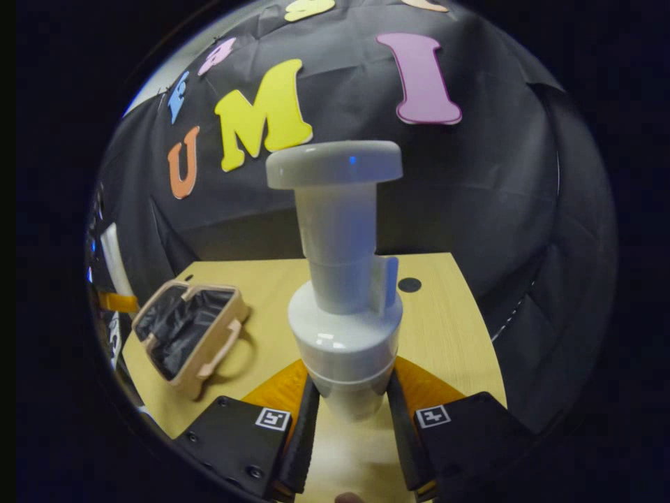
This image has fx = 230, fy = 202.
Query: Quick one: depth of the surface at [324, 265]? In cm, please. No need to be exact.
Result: 7 cm
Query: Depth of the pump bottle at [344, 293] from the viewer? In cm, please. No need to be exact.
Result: 8 cm
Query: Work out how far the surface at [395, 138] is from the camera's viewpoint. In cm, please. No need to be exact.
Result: 52 cm
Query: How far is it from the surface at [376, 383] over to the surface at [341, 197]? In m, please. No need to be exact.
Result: 0.09 m
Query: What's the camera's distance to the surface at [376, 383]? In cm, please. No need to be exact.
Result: 9 cm
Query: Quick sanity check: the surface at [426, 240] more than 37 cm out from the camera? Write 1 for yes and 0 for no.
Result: 1
